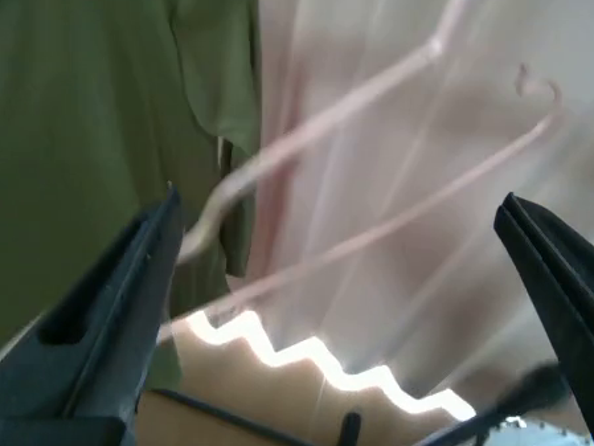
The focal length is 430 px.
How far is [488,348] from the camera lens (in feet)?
2.766

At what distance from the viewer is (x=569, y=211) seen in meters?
0.526

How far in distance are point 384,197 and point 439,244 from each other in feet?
0.415

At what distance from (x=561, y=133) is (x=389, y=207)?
0.230 m

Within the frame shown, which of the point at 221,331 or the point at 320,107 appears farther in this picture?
the point at 221,331

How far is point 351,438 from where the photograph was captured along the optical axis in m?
0.928

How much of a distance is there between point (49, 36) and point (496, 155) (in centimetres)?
45.3

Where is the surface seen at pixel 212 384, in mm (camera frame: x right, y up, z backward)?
(-183, -352, -936)

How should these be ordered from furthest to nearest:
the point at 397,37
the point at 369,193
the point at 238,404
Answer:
the point at 238,404 → the point at 369,193 → the point at 397,37

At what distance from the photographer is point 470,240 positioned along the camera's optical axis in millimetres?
611

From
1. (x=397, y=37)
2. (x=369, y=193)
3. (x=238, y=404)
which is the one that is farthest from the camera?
(x=238, y=404)

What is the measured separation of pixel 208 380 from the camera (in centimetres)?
93.9

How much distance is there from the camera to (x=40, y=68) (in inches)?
13.82

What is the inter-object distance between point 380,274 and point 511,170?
0.304 m

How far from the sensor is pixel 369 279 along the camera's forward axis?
29.81 inches

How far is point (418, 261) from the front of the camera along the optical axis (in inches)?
26.89

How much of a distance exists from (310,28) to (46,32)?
0.225 meters

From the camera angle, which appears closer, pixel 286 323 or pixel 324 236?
pixel 324 236

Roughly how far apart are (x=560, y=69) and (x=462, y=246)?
0.977 ft

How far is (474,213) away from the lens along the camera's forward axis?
1.865 feet

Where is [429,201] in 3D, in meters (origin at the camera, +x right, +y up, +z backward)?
(0.178, 0.028, -0.571)

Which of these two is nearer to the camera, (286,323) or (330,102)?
(330,102)

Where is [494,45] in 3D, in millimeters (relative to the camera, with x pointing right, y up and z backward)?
(181, 163, -386)
